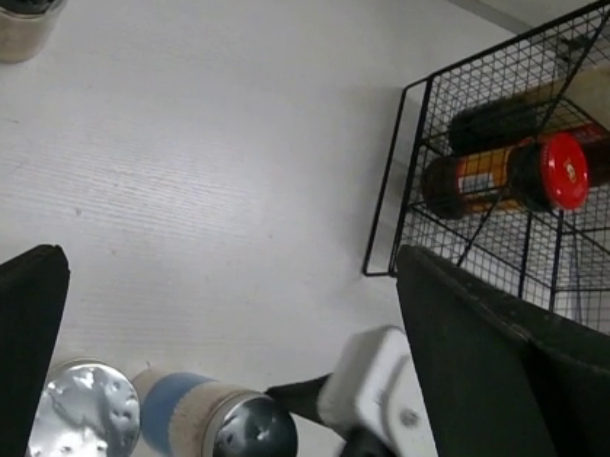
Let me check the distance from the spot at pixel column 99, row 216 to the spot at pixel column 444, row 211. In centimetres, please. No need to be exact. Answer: 33
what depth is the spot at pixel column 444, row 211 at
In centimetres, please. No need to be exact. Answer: 58
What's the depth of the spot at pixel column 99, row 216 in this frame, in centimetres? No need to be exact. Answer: 43
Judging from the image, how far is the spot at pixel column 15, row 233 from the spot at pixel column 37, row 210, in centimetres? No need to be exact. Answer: 2
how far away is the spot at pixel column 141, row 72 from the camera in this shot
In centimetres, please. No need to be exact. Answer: 46
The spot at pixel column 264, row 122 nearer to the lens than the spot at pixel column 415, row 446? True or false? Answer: false
